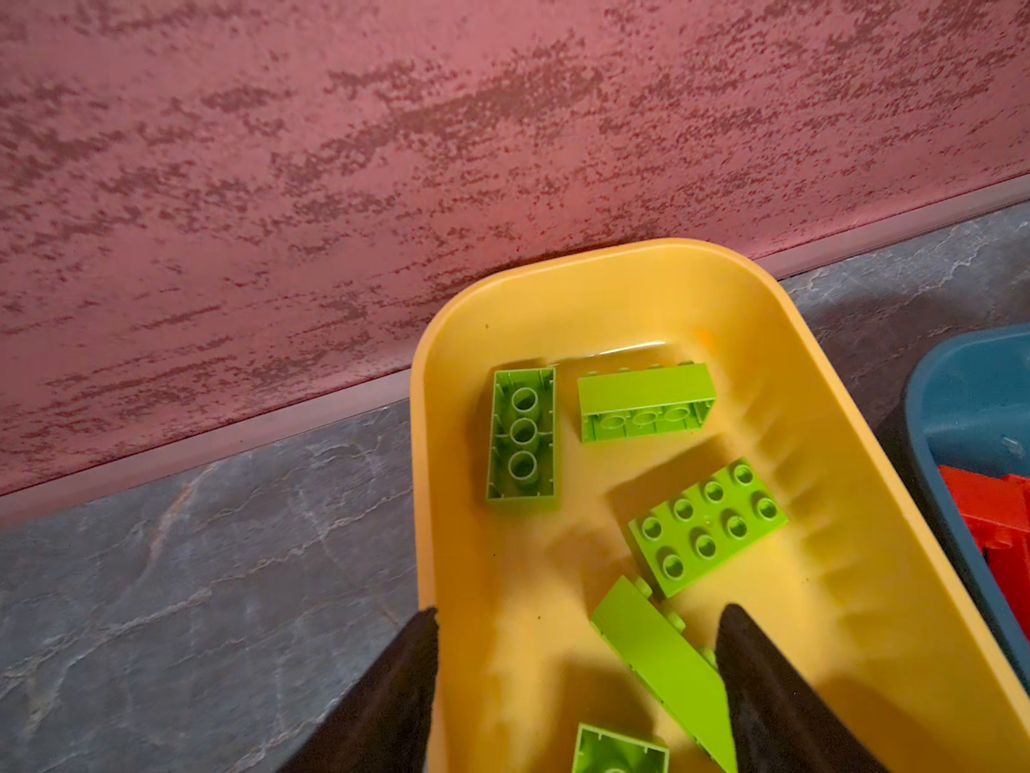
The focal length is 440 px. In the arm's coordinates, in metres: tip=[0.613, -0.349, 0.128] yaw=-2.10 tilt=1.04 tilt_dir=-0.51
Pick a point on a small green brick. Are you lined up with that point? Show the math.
Small green brick: at (696, 529)
Where the gripper would land if lowered straight down: (583, 658)
Offset right in the image ≈ 0.049 m
Offset up in the image ≈ 0.043 m
Image right, in the arm's axes = (cos(yaw), sin(yaw)) = (cos(-2.10), sin(-2.10)) = (-0.505, -0.863)
Image up, in the arm's axes = (-sin(yaw), cos(yaw)) = (0.863, -0.505)
Move = offset right · image right + offset up · image up = 0.049 · (-0.505, -0.863) + 0.043 · (0.863, -0.505) = (0.012, -0.064) m
New position = tip + move = (0.613, -0.349) + (0.012, -0.064) = (0.625, -0.413) m
Distance to move = √(0.012² + (-0.064)²) = 0.065 m
Lined up (within 0.02 m)? 0.065 ≥ 0.02, so no
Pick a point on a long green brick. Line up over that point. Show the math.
Long green brick: at (680, 677)
Where the gripper would land if lowered straight down: (583, 658)
Offset right in the image ≈ 0.033 m
Offset up in the image ≈ -0.007 m
Image right, in the arm's axes = (cos(yaw), sin(yaw)) = (cos(-2.10), sin(-2.10)) = (-0.505, -0.863)
Image up, in the arm's axes = (-sin(yaw), cos(yaw)) = (0.863, -0.505)
Move = offset right · image right + offset up · image up = 0.033 · (-0.505, -0.863) + (-0.007) · (0.863, -0.505) = (-0.023, -0.025) m
New position = tip + move = (0.613, -0.349) + (-0.023, -0.025) = (0.590, -0.374) m
Distance to move = √((-0.023)² + (-0.025)²) = 0.034 m
Already lined up (within 0.02 m)? 0.034 ≥ 0.02, so no
